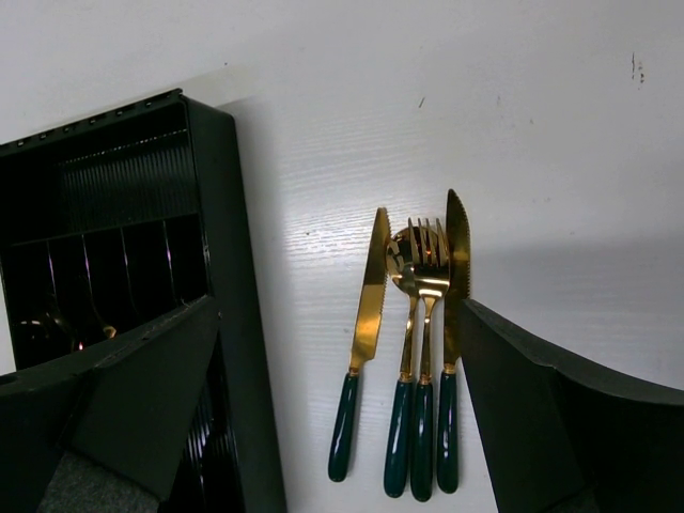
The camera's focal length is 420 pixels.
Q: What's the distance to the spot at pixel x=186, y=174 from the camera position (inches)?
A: 12.7in
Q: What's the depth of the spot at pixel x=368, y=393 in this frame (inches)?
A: 11.6in
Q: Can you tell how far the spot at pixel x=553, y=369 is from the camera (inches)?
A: 3.3in
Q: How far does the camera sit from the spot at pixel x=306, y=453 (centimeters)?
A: 31.5cm
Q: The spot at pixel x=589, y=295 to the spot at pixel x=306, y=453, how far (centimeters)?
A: 22.6cm
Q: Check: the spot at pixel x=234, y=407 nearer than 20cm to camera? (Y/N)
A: N
